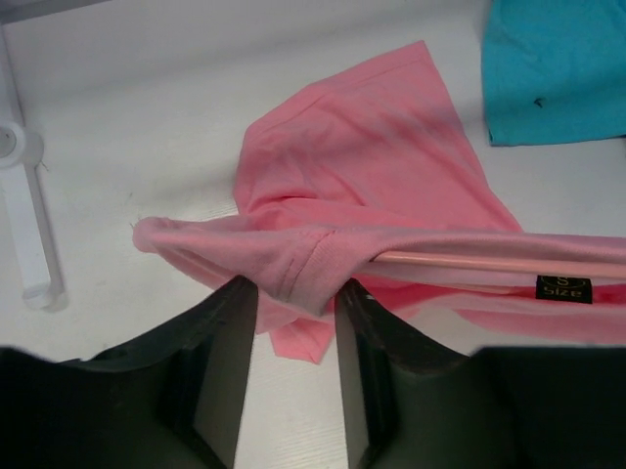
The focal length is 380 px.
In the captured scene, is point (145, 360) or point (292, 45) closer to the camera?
point (145, 360)

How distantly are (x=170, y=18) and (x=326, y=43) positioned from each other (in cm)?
19.4

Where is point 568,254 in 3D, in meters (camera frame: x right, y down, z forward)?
(0.090, 0.005, 0.131)

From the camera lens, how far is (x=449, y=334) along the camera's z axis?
16.38 inches

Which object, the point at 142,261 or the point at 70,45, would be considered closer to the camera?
the point at 142,261

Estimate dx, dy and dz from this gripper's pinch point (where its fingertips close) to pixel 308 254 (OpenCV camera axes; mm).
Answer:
(5, -12, -8)

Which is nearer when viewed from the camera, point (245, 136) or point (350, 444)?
point (350, 444)

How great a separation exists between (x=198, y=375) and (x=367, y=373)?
33mm

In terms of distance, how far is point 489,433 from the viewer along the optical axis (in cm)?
3.2

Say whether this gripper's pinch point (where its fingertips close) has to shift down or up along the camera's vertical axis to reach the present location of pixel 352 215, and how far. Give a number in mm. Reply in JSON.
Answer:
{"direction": "up", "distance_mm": 44}

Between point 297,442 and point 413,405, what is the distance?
40.3cm

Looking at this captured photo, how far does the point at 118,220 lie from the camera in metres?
0.434

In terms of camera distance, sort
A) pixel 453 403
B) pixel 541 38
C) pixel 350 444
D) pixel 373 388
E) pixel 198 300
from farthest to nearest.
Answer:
pixel 541 38
pixel 198 300
pixel 350 444
pixel 373 388
pixel 453 403

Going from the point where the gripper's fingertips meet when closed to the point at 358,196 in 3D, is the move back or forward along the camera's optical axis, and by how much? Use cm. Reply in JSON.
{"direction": "forward", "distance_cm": 28.1}

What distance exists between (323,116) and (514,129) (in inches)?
8.76

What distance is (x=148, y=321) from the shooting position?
1.376 feet

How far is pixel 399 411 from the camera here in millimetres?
54

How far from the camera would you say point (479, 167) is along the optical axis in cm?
43.6

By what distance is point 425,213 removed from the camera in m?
0.430

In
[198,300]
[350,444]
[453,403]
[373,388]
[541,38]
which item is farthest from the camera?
[541,38]

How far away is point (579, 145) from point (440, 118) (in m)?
0.165

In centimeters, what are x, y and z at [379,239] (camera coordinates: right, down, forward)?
(2.6, 0.0, 14.0)

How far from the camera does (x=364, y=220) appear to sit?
0.422m

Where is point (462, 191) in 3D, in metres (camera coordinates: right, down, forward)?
(0.174, -0.056, 0.434)

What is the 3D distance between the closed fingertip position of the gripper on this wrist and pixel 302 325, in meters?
0.277

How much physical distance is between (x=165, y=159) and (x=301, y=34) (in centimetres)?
22.3

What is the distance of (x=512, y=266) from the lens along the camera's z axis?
13.4cm
